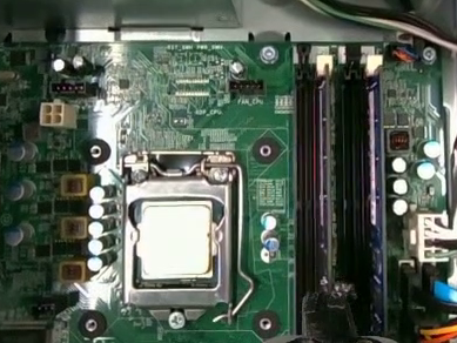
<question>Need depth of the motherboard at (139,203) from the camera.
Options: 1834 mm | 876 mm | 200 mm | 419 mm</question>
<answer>200 mm</answer>
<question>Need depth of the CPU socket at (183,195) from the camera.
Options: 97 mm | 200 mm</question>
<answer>200 mm</answer>
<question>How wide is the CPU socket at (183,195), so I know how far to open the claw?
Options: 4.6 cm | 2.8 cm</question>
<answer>4.6 cm</answer>
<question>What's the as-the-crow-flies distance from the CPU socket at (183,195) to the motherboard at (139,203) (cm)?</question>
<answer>1.9 cm.</answer>
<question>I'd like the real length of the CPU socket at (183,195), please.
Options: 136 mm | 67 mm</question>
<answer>67 mm</answer>
